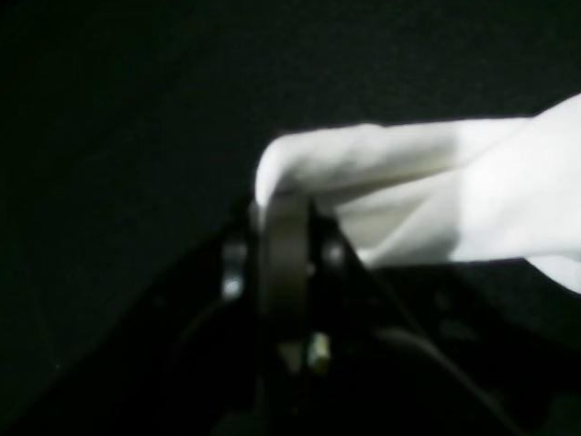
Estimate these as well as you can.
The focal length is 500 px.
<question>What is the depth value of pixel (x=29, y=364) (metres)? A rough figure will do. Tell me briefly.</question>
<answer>Seen from the camera, pixel (x=29, y=364) lies at a depth of 0.29 m.</answer>
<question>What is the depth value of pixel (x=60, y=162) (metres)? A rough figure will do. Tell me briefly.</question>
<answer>Seen from the camera, pixel (x=60, y=162) lies at a depth of 0.29 m.</answer>
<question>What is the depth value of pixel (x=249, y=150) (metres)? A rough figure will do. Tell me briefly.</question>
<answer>Seen from the camera, pixel (x=249, y=150) lies at a depth of 0.23 m.</answer>
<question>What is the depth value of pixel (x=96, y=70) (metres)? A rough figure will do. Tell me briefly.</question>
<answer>Seen from the camera, pixel (x=96, y=70) lies at a depth of 0.28 m.</answer>
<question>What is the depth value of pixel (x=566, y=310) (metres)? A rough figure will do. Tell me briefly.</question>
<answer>Seen from the camera, pixel (x=566, y=310) lies at a depth of 0.17 m.</answer>
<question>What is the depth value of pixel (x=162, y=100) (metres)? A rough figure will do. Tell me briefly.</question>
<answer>Seen from the camera, pixel (x=162, y=100) lies at a depth of 0.26 m.</answer>
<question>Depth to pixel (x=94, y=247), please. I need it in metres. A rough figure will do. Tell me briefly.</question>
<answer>From where the picture was taken, pixel (x=94, y=247) is about 0.27 m away.</answer>
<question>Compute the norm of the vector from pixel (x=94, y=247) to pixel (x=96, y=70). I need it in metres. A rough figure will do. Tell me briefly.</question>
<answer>As the crow flies, pixel (x=94, y=247) to pixel (x=96, y=70) is 0.10 m.</answer>
